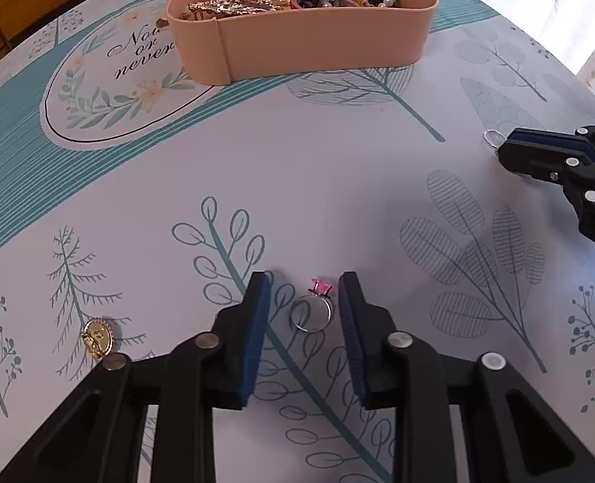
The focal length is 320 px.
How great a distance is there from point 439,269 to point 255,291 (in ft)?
0.27

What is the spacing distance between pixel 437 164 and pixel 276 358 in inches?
4.90

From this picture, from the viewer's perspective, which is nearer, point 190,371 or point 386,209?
point 190,371

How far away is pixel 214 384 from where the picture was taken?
7.0 centimetres

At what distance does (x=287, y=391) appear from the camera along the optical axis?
0.12m

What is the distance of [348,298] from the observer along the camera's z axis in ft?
0.34

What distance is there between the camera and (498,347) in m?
0.12

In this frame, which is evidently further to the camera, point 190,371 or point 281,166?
point 281,166

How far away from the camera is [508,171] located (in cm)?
15.0

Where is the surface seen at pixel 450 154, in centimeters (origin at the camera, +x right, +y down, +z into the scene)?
(8.5, -4.6, 15.4)

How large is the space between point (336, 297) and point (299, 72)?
137 mm

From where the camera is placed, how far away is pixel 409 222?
0.466 feet

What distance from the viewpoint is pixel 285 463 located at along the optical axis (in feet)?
0.36

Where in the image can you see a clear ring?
(492, 138)

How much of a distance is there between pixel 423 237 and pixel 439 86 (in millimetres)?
110

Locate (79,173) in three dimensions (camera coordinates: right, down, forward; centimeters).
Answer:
(-13.6, -3.7, 15.8)

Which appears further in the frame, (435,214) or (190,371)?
(435,214)

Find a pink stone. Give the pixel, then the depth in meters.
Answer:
[313, 308], 0.131 meters

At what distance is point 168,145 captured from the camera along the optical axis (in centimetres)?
16.1
